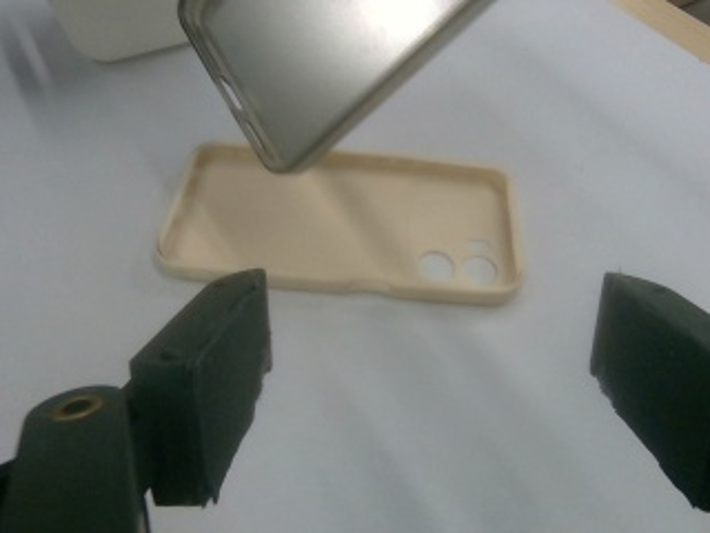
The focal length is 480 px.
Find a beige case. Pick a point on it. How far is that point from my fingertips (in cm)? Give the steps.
Where the fingertips would meet: at (425, 294), depth ≈ 11.2 cm
Beige case: at (393, 227), depth ≈ 24.0 cm
Forward = object depth - fingertip depth = 24.0 - 11.2 = 12.8 cm
Right of the fingertips ≈ -0.6 cm
Down from the fingertips ≈ -2.6 cm
Total distance = sqrt(forward^2 + right^2 + down^2) = sqrt(12.8^2 + (-0.6)^2 + (-2.6)^2) = 13.1 cm
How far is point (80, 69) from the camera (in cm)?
28.6
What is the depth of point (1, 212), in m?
0.227
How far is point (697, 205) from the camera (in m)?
0.266
